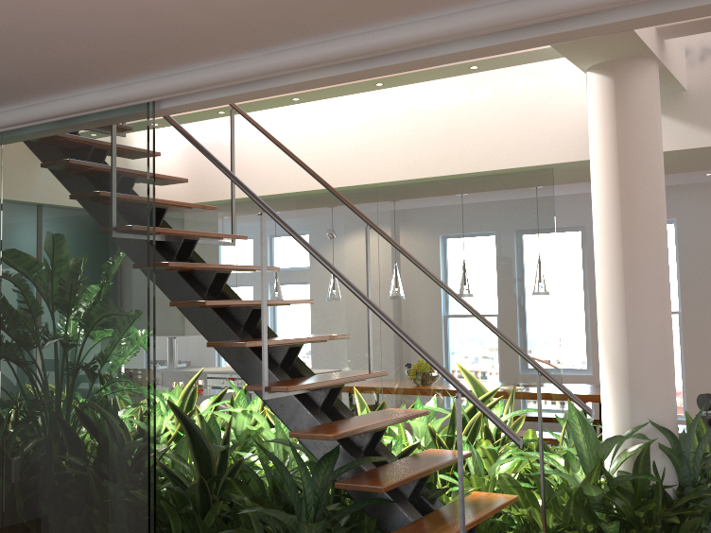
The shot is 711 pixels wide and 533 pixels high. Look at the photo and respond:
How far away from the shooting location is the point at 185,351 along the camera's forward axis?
638cm

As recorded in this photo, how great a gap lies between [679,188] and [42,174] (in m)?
7.22

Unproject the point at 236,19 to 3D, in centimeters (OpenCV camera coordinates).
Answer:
(-36, -74, 250)

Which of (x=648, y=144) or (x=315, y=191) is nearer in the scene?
(x=648, y=144)

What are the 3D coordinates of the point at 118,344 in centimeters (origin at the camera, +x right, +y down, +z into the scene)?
(-92, 30, 327)

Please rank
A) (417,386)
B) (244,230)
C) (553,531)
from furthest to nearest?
(244,230) > (417,386) > (553,531)

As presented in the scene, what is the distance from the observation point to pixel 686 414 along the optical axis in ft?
14.7

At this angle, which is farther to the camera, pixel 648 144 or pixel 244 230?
pixel 244 230

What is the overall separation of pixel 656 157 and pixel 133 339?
2.41 metres

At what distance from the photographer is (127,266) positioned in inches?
128

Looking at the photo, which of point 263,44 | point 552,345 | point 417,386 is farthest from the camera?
point 417,386

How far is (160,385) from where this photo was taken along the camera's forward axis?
650 cm

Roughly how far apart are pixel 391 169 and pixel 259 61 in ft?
8.42

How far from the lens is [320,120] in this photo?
221 inches

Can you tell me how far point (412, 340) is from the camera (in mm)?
2861

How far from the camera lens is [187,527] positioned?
3.59 metres

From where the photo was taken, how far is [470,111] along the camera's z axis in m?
5.05

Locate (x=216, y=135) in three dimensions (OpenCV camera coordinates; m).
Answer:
(-1.01, -0.96, 6.09)

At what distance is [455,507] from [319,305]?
262cm

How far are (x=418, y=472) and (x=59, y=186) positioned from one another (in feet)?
6.11

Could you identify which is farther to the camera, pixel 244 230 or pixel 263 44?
pixel 244 230

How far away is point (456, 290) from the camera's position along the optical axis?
5.23 m

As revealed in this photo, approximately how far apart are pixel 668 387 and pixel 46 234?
277 centimetres
